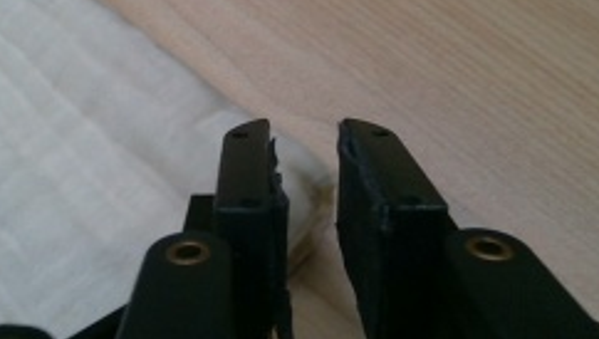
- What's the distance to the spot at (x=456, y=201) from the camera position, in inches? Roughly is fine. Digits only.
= 5
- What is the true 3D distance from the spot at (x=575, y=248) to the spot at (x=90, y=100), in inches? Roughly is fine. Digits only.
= 5
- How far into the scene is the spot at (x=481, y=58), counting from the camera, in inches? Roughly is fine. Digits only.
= 6
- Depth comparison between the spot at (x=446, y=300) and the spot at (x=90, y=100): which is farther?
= spot at (x=90, y=100)
